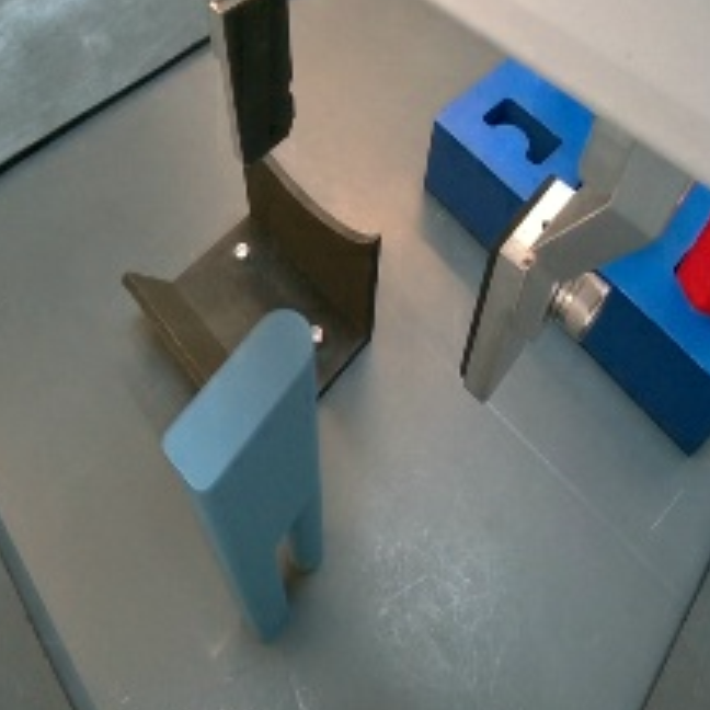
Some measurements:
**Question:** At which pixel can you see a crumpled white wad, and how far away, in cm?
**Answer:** I don't see a crumpled white wad.

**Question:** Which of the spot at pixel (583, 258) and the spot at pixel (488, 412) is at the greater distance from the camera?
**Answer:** For the spot at pixel (583, 258) versus the spot at pixel (488, 412), the deeper object is the spot at pixel (488, 412).

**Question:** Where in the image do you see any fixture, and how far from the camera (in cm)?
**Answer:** (261, 294), 34.8 cm

